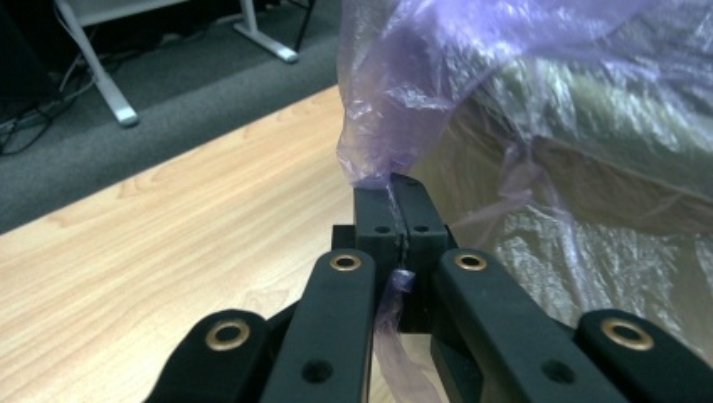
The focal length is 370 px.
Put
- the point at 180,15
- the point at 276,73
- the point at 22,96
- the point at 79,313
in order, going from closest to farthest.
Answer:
the point at 79,313
the point at 22,96
the point at 276,73
the point at 180,15

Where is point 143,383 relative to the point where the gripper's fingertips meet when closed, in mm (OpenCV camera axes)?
(-134, 99, 98)

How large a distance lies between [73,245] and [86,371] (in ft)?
0.343

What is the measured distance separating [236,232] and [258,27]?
196.6 cm

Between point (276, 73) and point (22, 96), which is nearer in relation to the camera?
point (22, 96)

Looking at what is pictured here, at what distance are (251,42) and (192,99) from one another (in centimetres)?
53.7

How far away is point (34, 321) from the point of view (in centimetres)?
23.5

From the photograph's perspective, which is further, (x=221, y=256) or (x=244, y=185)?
(x=244, y=185)

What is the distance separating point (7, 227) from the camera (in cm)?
106.5

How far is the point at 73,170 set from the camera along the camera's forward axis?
1.225 metres

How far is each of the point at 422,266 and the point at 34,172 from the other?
5.176 ft

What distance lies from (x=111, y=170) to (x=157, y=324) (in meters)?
1.234

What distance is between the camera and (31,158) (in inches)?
49.32

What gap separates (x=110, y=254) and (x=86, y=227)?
38mm

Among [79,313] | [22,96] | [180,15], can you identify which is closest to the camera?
[79,313]

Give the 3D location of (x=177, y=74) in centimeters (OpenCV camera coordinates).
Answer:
(-81.0, -57.5, 164.0)

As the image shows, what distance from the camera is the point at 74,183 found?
118.8 centimetres

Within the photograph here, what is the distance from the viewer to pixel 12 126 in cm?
135.0

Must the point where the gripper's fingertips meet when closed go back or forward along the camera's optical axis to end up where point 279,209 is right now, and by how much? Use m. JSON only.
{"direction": "forward", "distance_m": 0.190}

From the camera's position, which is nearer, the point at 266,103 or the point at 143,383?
the point at 143,383

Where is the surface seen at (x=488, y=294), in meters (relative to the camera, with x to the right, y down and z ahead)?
(0.024, 0.017, 0.066)

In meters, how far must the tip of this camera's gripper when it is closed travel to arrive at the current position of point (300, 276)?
0.163

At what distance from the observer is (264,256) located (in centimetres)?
27.2

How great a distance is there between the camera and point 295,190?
1.043 ft

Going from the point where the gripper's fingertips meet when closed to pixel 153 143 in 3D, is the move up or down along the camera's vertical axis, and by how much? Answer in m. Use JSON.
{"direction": "up", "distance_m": 0.220}

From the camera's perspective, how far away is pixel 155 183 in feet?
1.046

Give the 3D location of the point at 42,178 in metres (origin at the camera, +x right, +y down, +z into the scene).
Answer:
(-1.038, -0.076, 1.197)
